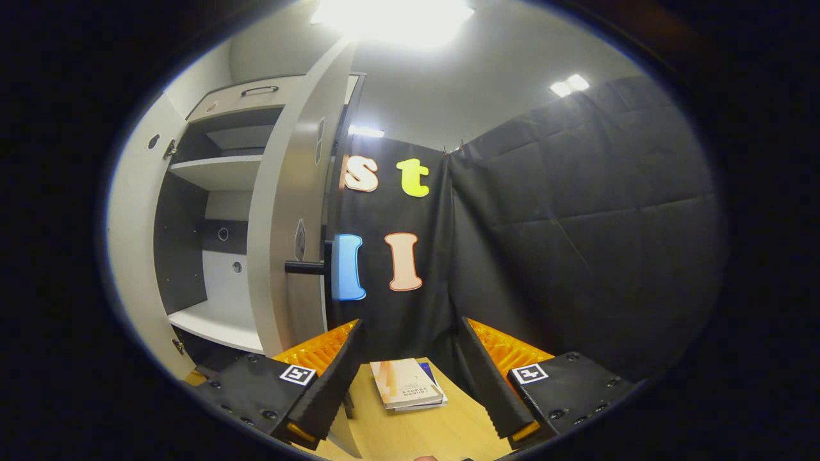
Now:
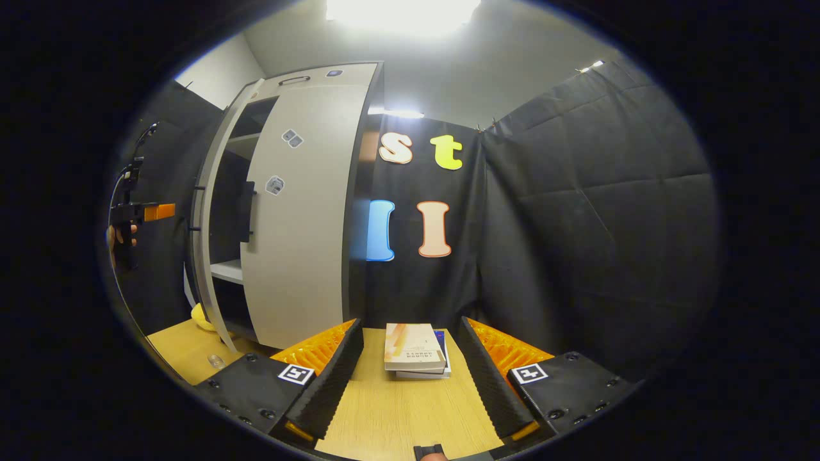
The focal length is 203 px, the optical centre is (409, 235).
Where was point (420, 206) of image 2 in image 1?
[388, 238]
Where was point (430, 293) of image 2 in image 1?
[404, 327]
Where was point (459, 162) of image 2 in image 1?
[425, 189]
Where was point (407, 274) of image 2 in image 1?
[379, 309]
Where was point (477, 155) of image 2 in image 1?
[443, 180]
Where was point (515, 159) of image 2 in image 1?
[485, 185]
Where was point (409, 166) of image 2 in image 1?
[374, 194]
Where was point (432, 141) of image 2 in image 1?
[398, 165]
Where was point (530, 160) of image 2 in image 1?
[502, 188]
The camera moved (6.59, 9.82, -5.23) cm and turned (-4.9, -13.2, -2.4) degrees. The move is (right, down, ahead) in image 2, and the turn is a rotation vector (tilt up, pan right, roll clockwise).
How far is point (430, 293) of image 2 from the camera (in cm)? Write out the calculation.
Same point in image 1: (404, 327)
Lens distortion: too large to triangulate
Depth by eye ~ 100.7 cm
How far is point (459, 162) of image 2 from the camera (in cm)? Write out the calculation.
Same point in image 1: (425, 189)
Lens distortion: too large to triangulate
Depth by eye ~ 112.6 cm
